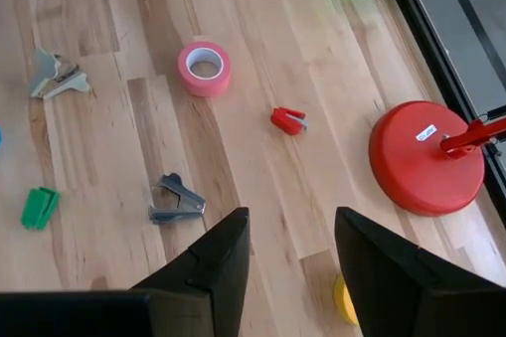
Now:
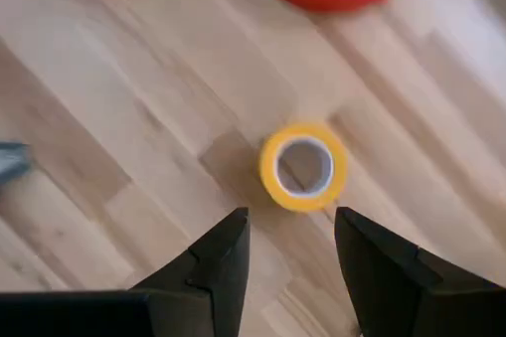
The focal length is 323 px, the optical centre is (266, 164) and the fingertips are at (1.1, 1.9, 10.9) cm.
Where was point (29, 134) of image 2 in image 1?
[208, 197]
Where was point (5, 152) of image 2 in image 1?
[197, 204]
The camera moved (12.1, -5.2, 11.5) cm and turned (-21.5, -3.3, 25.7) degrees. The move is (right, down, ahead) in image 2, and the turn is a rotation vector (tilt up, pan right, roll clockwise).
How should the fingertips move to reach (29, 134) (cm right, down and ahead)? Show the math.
Same point in image 1: (208, 197)
Lens distortion: small
Corrected for the turn = (208, 197) rotated by (21.5, 3.3, -25.7) degrees = (219, 96)
Shift in x = 219 - 29 = 190 px
Pixels from centre = 219 - 266 = -47 px
Depth = (focal length * move right - pixels from centre * move ahead) / shift = (323 * 12.1 - (-47) * 11.5) / 190 = (3908.3 - (-540.5)) / 190 = 4448.8 / 190 = 23.4 cm
Right of the camera ≈ -17.4 cm
Down from the camera ≈ -2.2 cm
Offset = (right, down, depth) - fingertips = (-17.4, -2.2, 23.4) - (1.1, 1.9, 10.9) = (-18.5, -4.1, 12.5) cm
Between the fingers? no
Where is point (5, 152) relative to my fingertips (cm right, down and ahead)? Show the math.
Same point in image 1: (197, 204)
Lens distortion: small
Corrected for the turn = (197, 204) rotated by (21.5, 3.3, -25.7) degrees = (212, 108)
Shift in x = 212 - 5 = 207 px
Pixels from centre = 212 - 266 = -54 px
Depth = (focal length * move right - pixels from centre * move ahead) / shift = (323 * 12.1 - (-54) * 11.5) / 207 = (3908.3 - (-621)) / 207 = 4529.3 / 207 = 21.9 cm
Right of the camera ≈ -18.0 cm
Down from the camera ≈ -0.8 cm
Offset = (right, down, depth) - fingertips = (-18.0, -0.8, 21.9) - (1.1, 1.9, 10.9) = (-19.1, -2.7, 11.0) cm
Between the fingers? no
